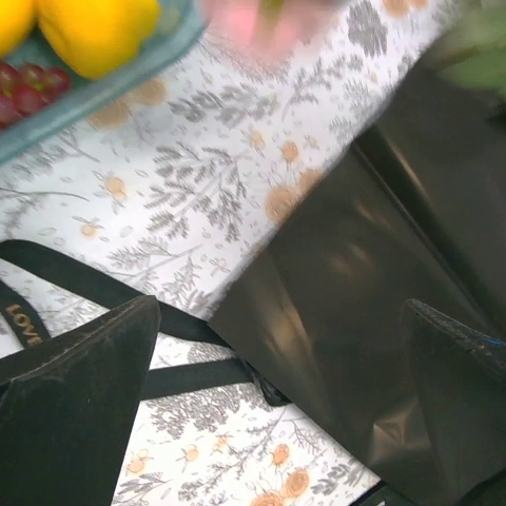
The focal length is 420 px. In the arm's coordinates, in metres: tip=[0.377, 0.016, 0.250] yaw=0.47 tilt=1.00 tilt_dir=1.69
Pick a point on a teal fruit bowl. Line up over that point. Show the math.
Teal fruit bowl: pixel (178, 34)
Spot straight below the gripper: (151, 284)
Gap right in the picture: about -0.002 m
Gap up in the picture: about 0.174 m
Picture right, in the arm's axes = (cos(yaw), sin(yaw)) = (cos(0.47), sin(0.47)) = (0.892, 0.453)
Picture up, in the arm's axes = (-sin(yaw), cos(yaw)) = (-0.453, 0.892)
Move = gap right * picture right + gap up * picture up = -0.002 * (0.892, 0.453) + 0.174 * (-0.453, 0.892) = (-0.081, 0.154) m
Goal = tip + move = (0.377, 0.016) + (-0.081, 0.154) = (0.296, 0.170) m
Distance to move = sqrt((-0.081)^2 + 0.154^2) = 0.174 m
Lined up to begin with (within 0.02 m)? 0.174 >= 0.02, so no
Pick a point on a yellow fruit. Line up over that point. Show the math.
Yellow fruit: pixel (96, 36)
Spot straight below the gripper: (151, 284)
Gap right in the picture: about -0.053 m
Gap up in the picture: about 0.166 m
Picture right, in the arm's axes = (cos(yaw), sin(yaw)) = (cos(0.47), sin(0.47)) = (0.892, 0.453)
Picture up, in the arm's axes = (-sin(yaw), cos(yaw)) = (-0.453, 0.892)
Move = gap right * picture right + gap up * picture up = -0.053 * (0.892, 0.453) + 0.166 * (-0.453, 0.892) = (-0.122, 0.124) m
Goal = tip + move = (0.377, 0.016) + (-0.122, 0.124) = (0.255, 0.140) m
Distance to move = sqrt((-0.122)^2 + 0.124^2) = 0.174 m
Lined up to begin with (within 0.02 m)? 0.174 >= 0.02, so no
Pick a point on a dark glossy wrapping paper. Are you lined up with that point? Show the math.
Dark glossy wrapping paper: pixel (420, 216)
Spot straight below the gripper: (151, 284)
Gap right in the picture: about 0.308 m
Gap up in the picture: about 0.078 m
Picture right, in the arm's axes = (cos(yaw), sin(yaw)) = (cos(0.47), sin(0.47)) = (0.892, 0.453)
Picture up, in the arm's axes = (-sin(yaw), cos(yaw)) = (-0.453, 0.892)
Move = gap right * picture right + gap up * picture up = 0.308 * (0.892, 0.453) + 0.078 * (-0.453, 0.892) = (0.239, 0.209) m
Goal = tip + move = (0.377, 0.016) + (0.239, 0.209) = (0.616, 0.225) m
Distance to move = sqrt(0.239^2 + 0.209^2) = 0.317 m
Lined up (within 0.02 m)? 0.317 >= 0.02, so no
